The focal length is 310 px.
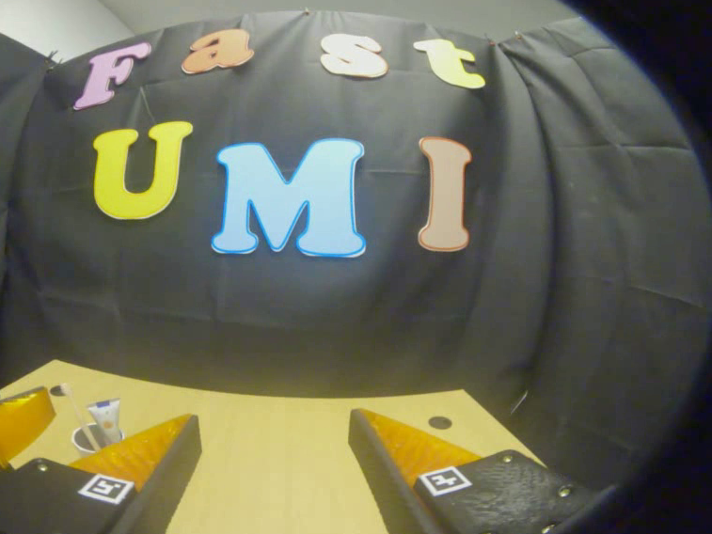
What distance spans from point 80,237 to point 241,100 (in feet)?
2.04

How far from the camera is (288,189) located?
654 mm

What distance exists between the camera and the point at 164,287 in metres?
0.62

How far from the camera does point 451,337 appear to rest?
72.8cm

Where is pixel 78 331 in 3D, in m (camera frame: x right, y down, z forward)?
(-0.768, 0.210, 0.569)

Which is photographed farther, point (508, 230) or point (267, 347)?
point (508, 230)

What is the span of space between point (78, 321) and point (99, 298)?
4.90 inches

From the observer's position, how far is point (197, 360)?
632 millimetres

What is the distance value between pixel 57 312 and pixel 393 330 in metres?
0.96

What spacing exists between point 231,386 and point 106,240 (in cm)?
55.1

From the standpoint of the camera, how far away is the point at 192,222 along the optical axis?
2.059ft

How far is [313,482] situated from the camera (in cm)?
35.5

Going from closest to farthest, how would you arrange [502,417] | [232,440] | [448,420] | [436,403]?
[232,440] → [448,420] → [436,403] → [502,417]

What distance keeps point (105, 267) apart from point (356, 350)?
689 millimetres

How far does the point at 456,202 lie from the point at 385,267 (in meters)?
0.26

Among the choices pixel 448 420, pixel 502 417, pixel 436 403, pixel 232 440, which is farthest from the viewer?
pixel 502 417

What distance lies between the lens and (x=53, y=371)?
0.40 m

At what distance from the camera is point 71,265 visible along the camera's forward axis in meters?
0.56

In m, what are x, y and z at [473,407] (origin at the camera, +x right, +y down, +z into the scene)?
(0.314, 0.371, 0.628)

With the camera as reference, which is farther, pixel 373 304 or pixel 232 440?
pixel 373 304

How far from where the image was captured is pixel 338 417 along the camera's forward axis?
56.6 cm

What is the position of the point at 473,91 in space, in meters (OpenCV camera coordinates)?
(0.420, -0.606, 0.745)

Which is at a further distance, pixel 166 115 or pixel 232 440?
pixel 166 115
